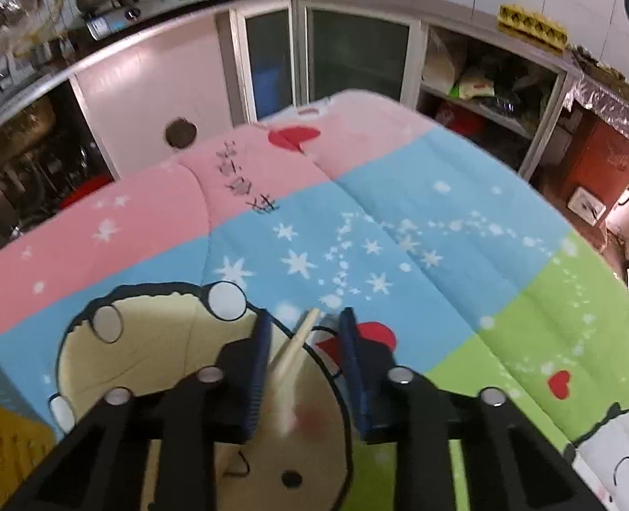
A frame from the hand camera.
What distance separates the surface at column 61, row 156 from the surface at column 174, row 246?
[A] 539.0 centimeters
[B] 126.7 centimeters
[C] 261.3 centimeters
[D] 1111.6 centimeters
[B] 126.7 centimeters
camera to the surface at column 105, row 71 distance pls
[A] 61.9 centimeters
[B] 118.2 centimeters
[A] 61.9 centimeters
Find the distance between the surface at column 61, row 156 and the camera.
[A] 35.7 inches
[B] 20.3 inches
[A] 35.7 inches
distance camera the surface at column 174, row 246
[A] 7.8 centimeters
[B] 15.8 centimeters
[B] 15.8 centimeters
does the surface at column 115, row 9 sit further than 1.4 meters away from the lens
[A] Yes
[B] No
[B] No
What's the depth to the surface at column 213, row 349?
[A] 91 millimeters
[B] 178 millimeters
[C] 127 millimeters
[C] 127 millimeters
